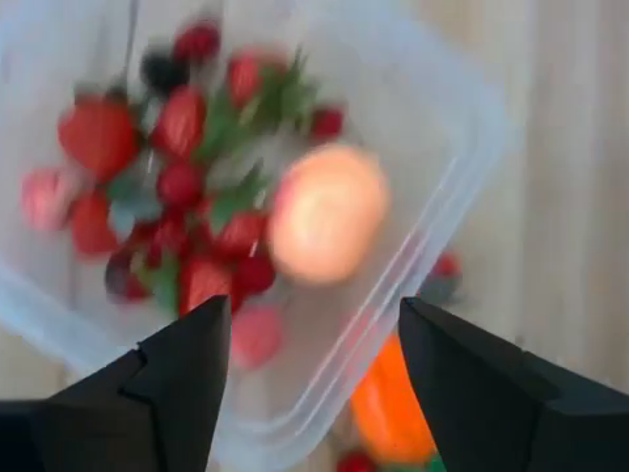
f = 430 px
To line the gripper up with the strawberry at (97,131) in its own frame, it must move 38 millimetres up.
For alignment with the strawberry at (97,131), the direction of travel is left.
